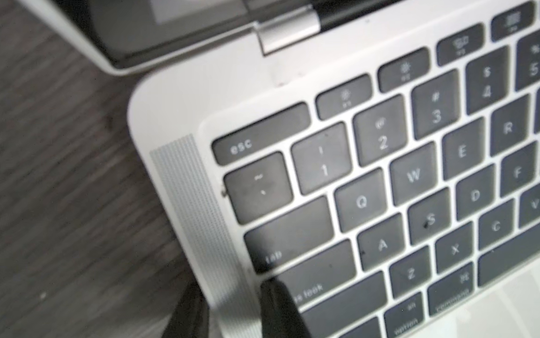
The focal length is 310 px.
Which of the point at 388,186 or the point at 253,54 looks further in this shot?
the point at 388,186

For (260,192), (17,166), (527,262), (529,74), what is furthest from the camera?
(527,262)

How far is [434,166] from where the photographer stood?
104 millimetres

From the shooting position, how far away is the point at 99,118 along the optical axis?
0.06m

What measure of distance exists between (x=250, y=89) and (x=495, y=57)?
0.07 metres

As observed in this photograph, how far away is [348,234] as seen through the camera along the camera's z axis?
0.10 m

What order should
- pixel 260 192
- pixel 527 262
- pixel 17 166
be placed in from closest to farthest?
pixel 17 166 → pixel 260 192 → pixel 527 262

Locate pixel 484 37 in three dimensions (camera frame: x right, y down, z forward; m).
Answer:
(0.059, -0.035, 0.091)

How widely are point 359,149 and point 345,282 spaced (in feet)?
0.14

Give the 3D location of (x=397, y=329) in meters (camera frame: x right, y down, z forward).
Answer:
(0.044, 0.053, 0.127)

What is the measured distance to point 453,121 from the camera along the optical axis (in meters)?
0.10

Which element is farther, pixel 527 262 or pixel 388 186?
pixel 527 262

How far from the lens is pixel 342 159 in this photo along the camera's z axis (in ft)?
0.29

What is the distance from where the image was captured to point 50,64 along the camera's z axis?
2.17 inches

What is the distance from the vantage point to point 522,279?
0.15m

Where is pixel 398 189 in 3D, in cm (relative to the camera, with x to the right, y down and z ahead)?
(3.7, 0.5, 10.1)

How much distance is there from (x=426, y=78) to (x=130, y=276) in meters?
0.09

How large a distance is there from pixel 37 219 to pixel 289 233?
0.06m

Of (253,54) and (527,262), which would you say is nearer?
(253,54)

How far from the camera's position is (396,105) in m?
0.09

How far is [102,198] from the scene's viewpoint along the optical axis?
0.07 m

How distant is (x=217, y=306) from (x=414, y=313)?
7.6cm

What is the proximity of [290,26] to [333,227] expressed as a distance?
55 millimetres
